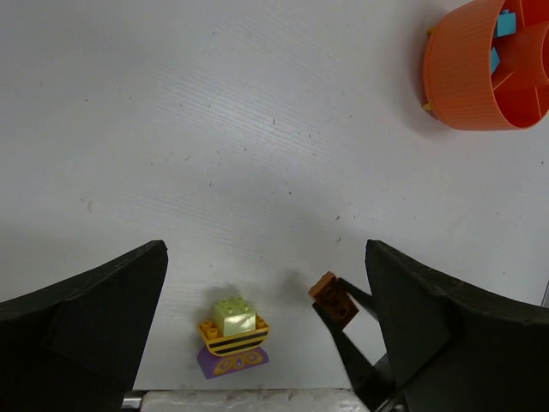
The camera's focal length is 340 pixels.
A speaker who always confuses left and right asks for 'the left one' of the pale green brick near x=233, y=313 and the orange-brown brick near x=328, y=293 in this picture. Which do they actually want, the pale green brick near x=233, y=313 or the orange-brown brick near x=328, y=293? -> the orange-brown brick
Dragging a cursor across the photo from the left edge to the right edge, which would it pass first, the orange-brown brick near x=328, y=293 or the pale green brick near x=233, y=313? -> the pale green brick
